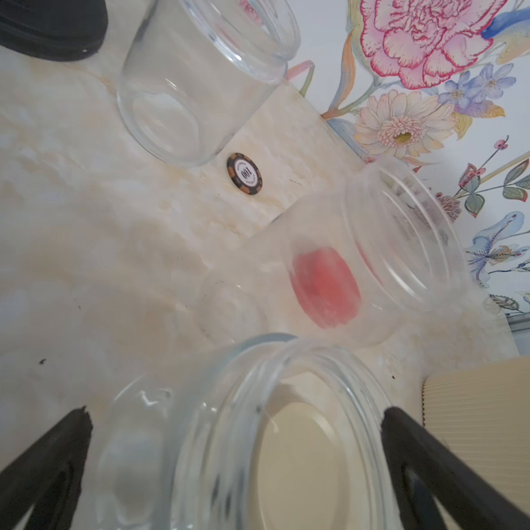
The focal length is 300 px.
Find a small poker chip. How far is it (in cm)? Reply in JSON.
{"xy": [243, 170], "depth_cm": 27.1}
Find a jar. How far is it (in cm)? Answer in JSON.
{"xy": [210, 54], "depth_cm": 15.1}
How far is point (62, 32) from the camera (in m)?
0.19
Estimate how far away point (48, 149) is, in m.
0.17
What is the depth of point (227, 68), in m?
0.16
